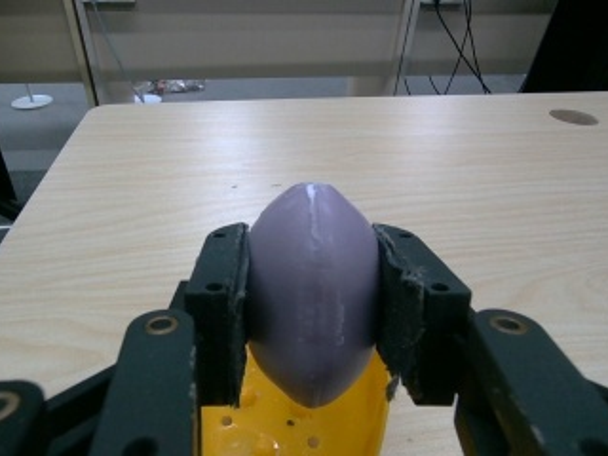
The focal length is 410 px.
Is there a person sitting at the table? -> No, nobody is visible.
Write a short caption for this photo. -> Gripper holding a smooth purple object
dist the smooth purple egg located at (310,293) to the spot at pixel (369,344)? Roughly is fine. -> 2 centimeters
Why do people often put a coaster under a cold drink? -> To protect the surface from moisture
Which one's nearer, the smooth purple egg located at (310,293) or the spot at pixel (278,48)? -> The smooth purple egg located at (310,293)
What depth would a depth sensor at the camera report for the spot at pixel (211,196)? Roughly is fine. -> 31 centimeters
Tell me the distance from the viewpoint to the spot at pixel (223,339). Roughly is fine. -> 7 centimeters
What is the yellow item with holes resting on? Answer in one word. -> Table
